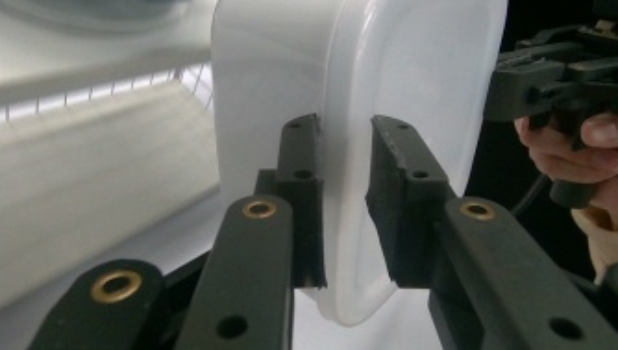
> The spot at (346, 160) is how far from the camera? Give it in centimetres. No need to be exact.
12 centimetres.
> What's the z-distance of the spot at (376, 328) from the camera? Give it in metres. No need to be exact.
0.41 metres.
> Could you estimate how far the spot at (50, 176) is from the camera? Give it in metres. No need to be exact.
0.35 metres.
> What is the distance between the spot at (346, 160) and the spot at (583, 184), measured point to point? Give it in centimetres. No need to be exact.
21 centimetres.
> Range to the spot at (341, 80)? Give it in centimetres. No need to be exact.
11 centimetres.
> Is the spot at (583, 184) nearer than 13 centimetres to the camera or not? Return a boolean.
False
